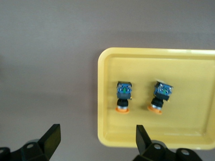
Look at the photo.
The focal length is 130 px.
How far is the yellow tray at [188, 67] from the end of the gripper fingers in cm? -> Roughly 29.0cm.
